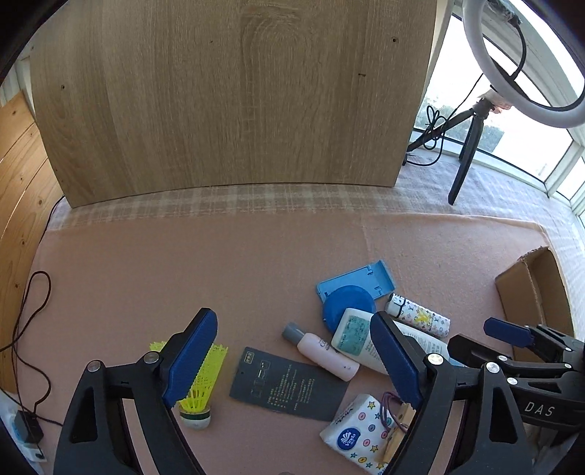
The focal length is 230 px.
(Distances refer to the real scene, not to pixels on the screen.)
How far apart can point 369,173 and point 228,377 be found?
0.29 metres

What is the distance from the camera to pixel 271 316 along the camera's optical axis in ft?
0.66

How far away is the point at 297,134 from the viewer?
0.24m

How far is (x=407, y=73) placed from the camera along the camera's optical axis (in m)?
0.17

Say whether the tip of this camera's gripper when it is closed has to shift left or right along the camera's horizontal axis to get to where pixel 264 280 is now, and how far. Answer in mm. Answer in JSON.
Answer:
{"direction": "left", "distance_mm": 29}

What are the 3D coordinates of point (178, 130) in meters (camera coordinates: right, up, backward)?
(-0.135, 0.139, -0.211)

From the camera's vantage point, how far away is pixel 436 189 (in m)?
0.32

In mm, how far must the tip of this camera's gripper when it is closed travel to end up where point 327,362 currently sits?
74

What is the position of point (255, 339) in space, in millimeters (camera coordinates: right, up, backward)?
(-34, -81, -189)

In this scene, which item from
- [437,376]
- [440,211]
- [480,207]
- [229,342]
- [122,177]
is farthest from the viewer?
[480,207]

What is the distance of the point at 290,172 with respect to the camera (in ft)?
0.91

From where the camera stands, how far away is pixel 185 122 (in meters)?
0.21

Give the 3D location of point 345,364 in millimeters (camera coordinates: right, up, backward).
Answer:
(42, -94, -164)

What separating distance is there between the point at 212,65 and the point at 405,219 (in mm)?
295

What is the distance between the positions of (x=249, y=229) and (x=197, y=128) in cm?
13.6

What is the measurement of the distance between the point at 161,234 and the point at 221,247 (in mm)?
82

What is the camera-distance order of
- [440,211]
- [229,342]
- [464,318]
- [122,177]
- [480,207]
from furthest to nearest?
[480,207]
[440,211]
[122,177]
[464,318]
[229,342]

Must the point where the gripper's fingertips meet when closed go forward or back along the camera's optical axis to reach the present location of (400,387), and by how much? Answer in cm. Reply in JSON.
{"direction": "back", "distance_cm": 6.2}

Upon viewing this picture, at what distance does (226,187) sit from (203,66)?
16.1 cm

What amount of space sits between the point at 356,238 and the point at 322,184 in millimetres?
94

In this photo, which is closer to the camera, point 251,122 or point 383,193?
point 251,122

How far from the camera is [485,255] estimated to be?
255mm

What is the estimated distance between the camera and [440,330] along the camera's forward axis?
0.620ft

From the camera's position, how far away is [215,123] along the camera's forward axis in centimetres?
21.4

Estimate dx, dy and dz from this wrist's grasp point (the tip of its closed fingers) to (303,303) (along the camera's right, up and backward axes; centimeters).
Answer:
(0.9, -1.7, -7.9)

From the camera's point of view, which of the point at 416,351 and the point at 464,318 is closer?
the point at 416,351
